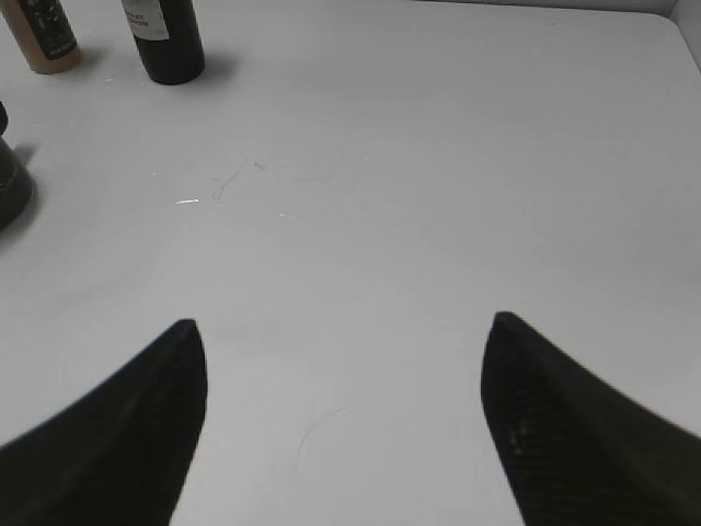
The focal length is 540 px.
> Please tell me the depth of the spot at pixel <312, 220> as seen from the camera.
41.5 cm.
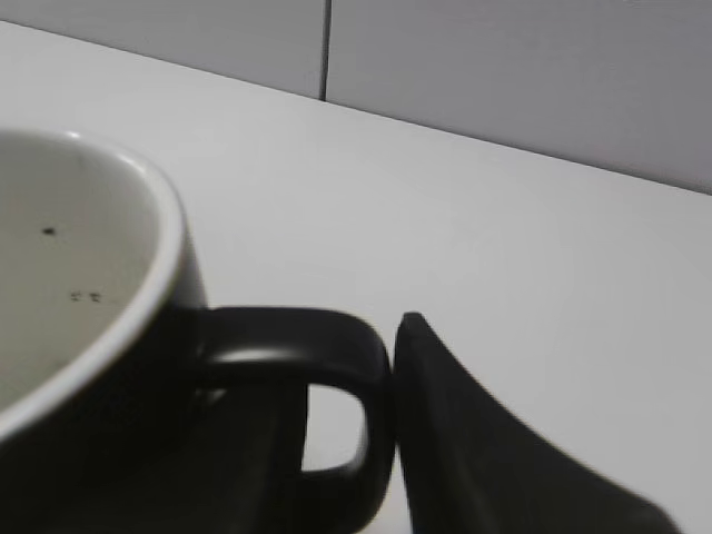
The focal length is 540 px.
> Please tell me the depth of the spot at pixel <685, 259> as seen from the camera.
23.0 cm.
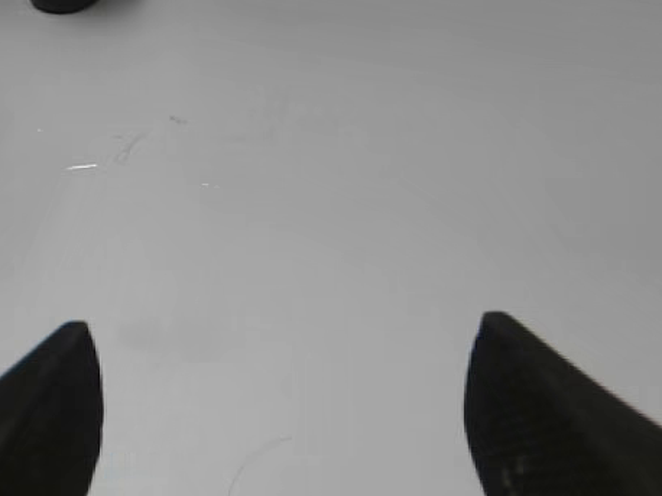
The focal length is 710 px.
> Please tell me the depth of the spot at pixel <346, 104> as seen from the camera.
46.1 cm.
